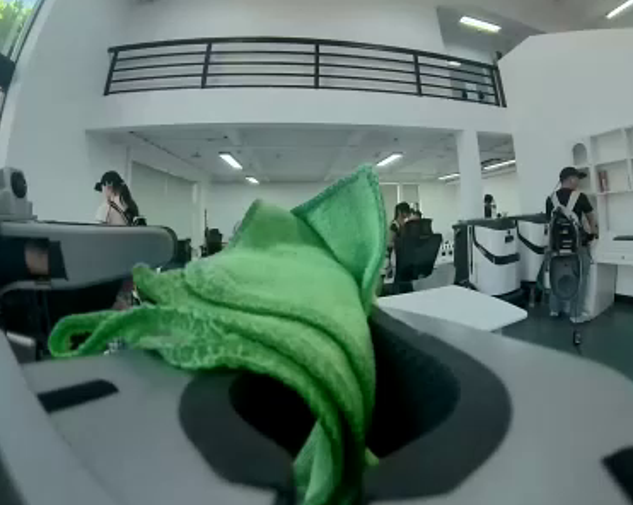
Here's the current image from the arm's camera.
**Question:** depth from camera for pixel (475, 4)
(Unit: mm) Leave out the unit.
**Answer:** 2549

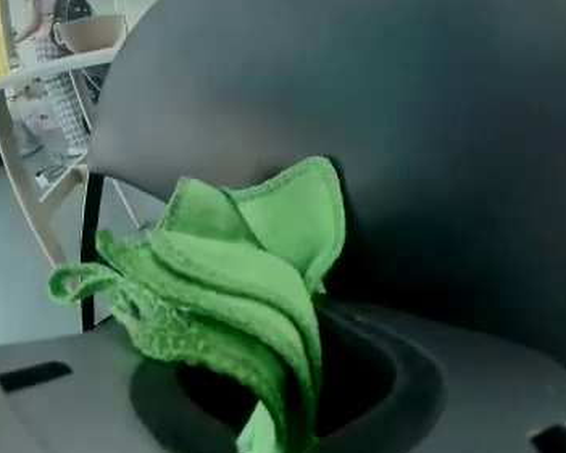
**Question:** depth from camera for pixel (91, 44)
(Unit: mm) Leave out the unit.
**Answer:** 234

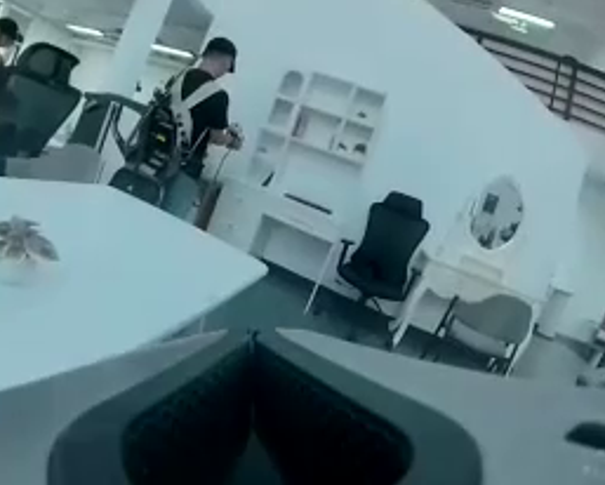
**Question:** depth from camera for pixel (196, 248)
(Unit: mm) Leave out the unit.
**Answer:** 840

